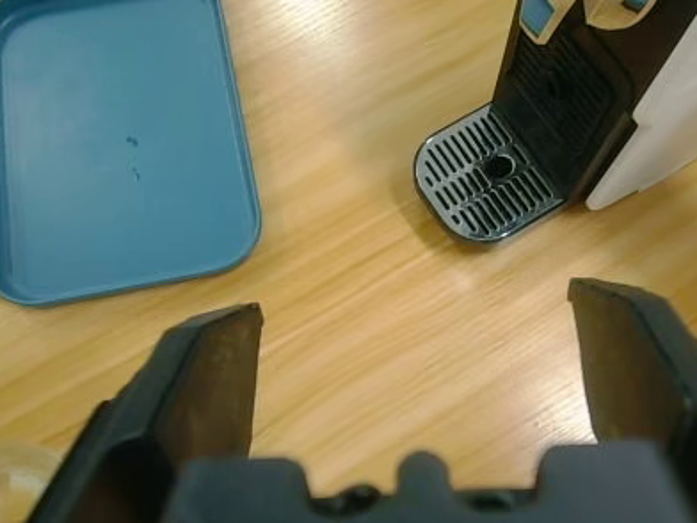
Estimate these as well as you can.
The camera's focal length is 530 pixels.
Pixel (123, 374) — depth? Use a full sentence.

Pixel (123, 374) lies at roughly 12.9 inches from the camera.

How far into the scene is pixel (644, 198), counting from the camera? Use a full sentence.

Pixel (644, 198) sits 13.7 inches from the camera.

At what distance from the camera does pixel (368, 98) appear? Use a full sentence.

Pixel (368, 98) has a depth from the camera of 15.3 inches.

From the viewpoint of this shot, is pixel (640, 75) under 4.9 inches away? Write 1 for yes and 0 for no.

0

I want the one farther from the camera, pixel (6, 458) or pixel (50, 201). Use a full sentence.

Comparing how far pixel (6, 458) and pixel (50, 201) are from the camera, the farther is pixel (50, 201).

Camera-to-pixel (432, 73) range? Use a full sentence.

Pixel (432, 73) appears at a camera distance of 15.5 inches.

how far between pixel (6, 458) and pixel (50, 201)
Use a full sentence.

The 3D distance between pixel (6, 458) and pixel (50, 201) comes to 6.7 inches.

